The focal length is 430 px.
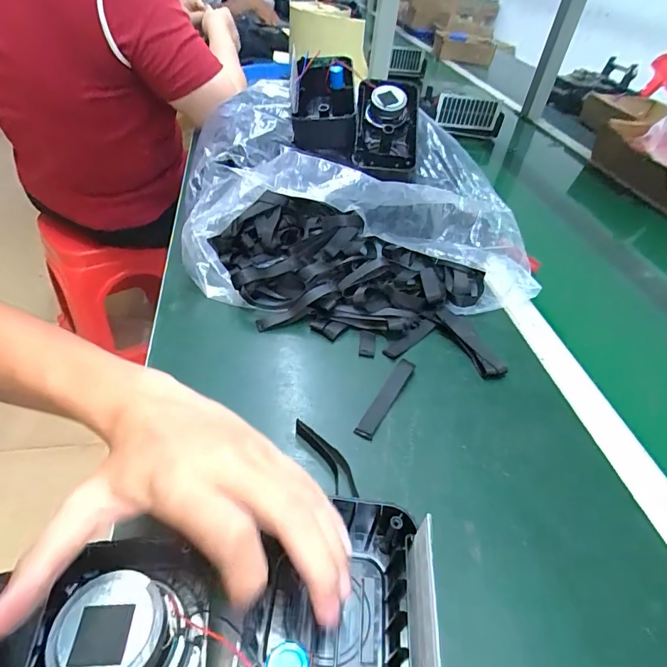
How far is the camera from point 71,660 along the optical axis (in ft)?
0.674

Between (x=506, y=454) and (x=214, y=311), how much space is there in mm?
331

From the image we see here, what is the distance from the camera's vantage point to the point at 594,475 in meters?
0.362

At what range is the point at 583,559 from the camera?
30.3 cm

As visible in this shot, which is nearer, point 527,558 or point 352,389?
point 527,558

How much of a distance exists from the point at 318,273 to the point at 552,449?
30.6cm

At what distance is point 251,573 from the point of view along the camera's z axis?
0.590ft

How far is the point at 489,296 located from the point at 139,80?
66.2 cm

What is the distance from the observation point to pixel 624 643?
10.50 inches

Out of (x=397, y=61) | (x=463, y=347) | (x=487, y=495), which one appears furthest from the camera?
(x=397, y=61)

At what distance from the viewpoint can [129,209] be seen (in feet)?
2.999

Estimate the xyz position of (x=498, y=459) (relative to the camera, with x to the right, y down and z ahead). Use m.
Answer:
(0.137, 0.105, 0.357)

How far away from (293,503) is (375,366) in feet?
0.790

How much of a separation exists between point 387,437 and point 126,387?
211 millimetres

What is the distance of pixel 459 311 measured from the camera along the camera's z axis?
50.3cm

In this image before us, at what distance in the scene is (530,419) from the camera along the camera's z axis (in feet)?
1.285

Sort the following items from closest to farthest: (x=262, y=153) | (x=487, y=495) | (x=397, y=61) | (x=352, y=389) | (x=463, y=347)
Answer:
(x=487, y=495) → (x=352, y=389) → (x=463, y=347) → (x=262, y=153) → (x=397, y=61)

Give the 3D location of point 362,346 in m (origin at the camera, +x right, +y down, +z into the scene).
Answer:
(0.030, 0.014, 0.451)

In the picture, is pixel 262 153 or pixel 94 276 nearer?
pixel 262 153

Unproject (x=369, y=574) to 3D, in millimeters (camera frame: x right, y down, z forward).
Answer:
(24, 159, 283)

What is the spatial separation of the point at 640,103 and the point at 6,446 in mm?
1983

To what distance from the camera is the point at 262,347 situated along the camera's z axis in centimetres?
44.4

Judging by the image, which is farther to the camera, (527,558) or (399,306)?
(399,306)
